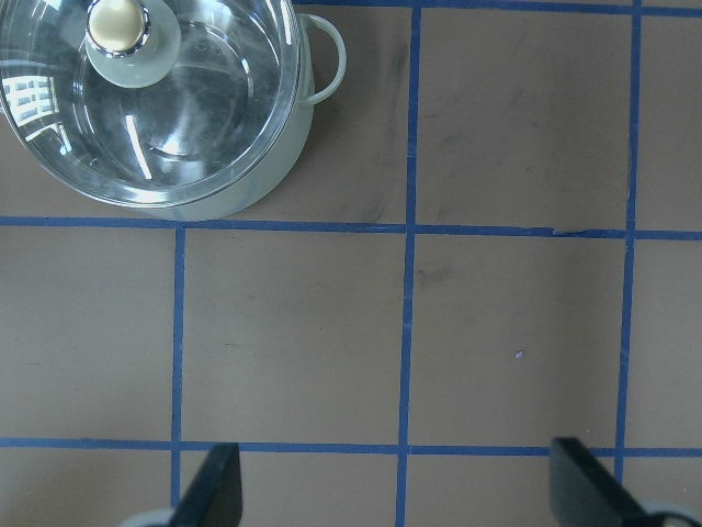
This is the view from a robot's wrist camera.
What lateral offset do the fingertips have to make up to be aligned with the lid at (147, 101) in metres? Return JSON. Use signs: + is right.
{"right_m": -0.203}
In the wrist cam, what up/down offset separates the end effector's pointing axis from the lid at (147, 101) in metres? Return JSON. Count down as positive.
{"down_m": -0.178}
Determine if the end effector, advanced 0.19 metres along its pointing direction, would still be short of the lid at (147, 101). Return JSON.
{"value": true}
